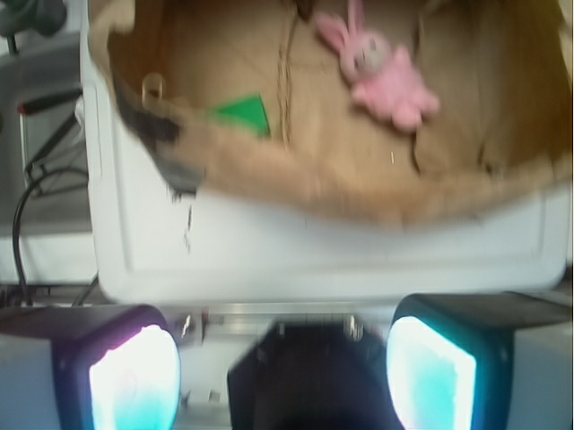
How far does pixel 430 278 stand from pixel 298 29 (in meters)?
0.232

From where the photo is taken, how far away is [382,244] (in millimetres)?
245

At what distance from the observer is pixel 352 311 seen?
9.65 inches

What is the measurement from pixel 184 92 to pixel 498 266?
0.991 ft

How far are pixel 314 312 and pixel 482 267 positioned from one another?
149 mm

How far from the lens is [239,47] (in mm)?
234

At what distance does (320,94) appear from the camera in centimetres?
23.2

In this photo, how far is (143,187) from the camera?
0.246m

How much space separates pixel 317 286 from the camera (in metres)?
0.245

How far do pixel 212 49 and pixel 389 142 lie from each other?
16.1cm

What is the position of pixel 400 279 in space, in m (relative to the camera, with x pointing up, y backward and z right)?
(-0.050, -0.244, 0.107)

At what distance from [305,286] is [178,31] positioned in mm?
233

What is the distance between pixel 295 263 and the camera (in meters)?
0.245

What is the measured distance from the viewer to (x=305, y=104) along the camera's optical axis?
9.14 inches

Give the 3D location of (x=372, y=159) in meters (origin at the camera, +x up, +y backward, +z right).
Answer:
(0.047, -0.230, 0.078)

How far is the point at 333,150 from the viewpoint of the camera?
0.231 meters

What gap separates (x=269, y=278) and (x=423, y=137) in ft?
0.540

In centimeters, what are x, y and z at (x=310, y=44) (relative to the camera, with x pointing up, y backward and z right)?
(14.0, -23.1, 3.1)
